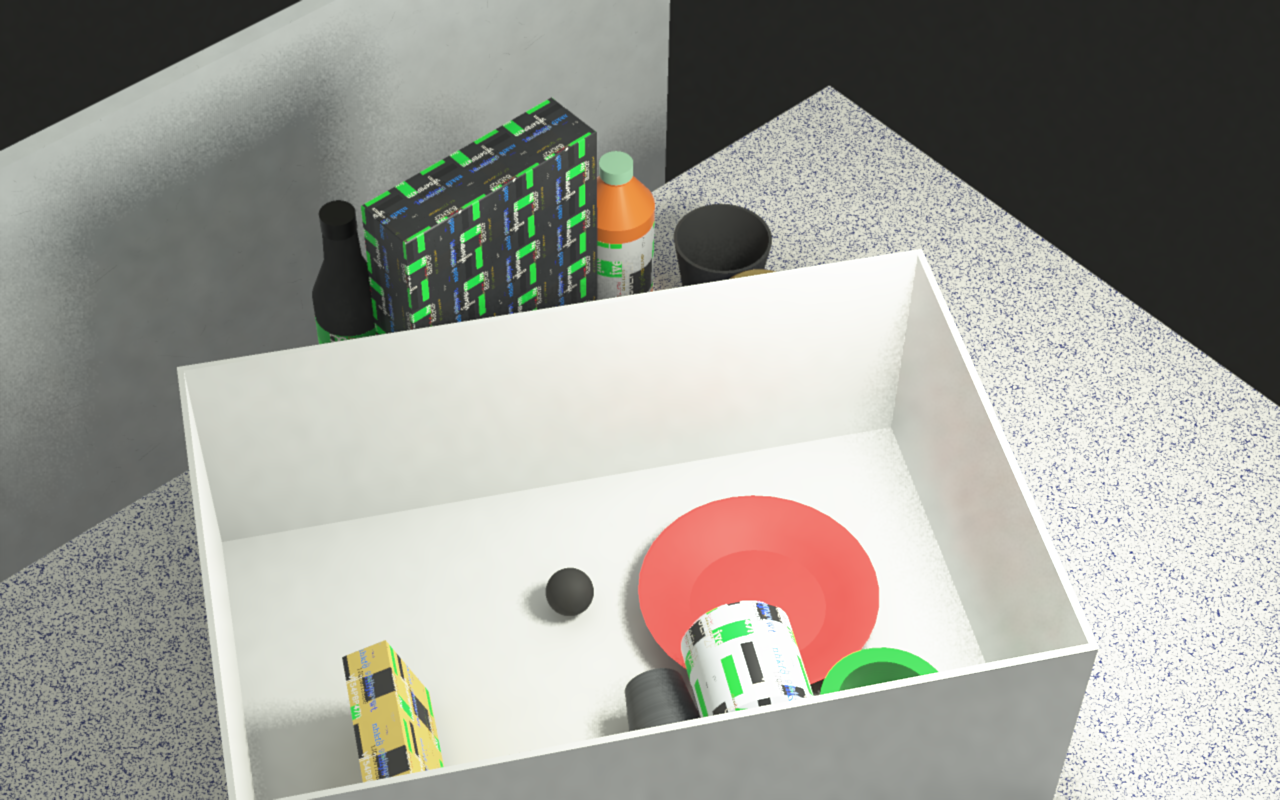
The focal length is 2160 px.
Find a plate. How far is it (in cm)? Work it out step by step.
Location: (765, 568)
Opposite edges: (640, 571), (879, 600)
Apparent span = √((879 − 640)² + (600 − 571)²) = 241 px
True span ≈ 19.7 cm
Depth = focal length × true span ÷ apparent span = 2160 × 19.7 ÷ 241 = 176.6 cm
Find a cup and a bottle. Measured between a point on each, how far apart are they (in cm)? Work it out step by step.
Cup: at (720, 243), depth ≈ 200.3 cm
Bottle: at (623, 229), depth ≈ 191.4 cm
Difference across the image ≈ 9.0 cm
Depth difference = 200.3 − 191.4 = 8.9 cm
Total distance = √(difference across the image² + depth difference²) = √(9.0² + 8.9²) = 12.7 cm
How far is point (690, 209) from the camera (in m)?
2.10
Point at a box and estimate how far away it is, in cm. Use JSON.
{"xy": [489, 227], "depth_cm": 175.9}
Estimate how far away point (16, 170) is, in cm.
189.0
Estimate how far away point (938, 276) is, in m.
2.04
